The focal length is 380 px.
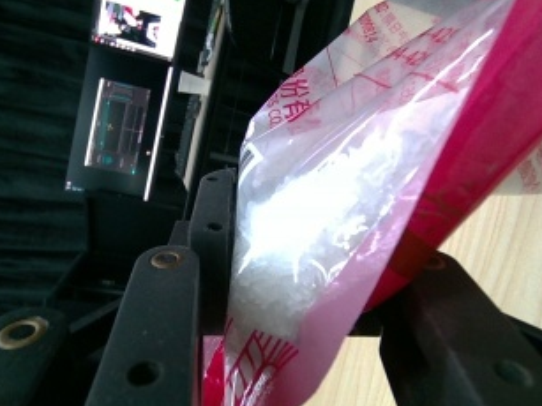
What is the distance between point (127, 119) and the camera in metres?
1.571

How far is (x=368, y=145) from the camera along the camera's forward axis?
7.1cm

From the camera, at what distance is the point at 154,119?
62.55 inches

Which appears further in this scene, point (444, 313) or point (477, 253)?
point (477, 253)

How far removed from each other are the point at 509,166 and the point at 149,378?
0.063 m

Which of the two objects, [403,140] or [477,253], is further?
[477,253]

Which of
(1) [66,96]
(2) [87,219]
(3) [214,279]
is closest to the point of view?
(3) [214,279]

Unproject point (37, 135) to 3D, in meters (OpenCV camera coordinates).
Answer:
(-1.172, -0.342, 1.856)

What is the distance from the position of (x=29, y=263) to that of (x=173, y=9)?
4.807 ft

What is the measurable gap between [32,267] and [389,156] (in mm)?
2291

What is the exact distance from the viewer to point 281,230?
3.10 inches

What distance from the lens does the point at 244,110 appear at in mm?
1807

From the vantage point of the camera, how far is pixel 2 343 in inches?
2.16

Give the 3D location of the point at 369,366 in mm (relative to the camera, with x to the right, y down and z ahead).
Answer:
(93, 154, 365)

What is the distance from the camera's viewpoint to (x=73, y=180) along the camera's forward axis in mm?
1568

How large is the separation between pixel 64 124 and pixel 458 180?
2141mm

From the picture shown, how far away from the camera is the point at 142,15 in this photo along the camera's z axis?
60.52 inches

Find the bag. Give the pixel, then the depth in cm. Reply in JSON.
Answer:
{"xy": [371, 195], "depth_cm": 6.8}
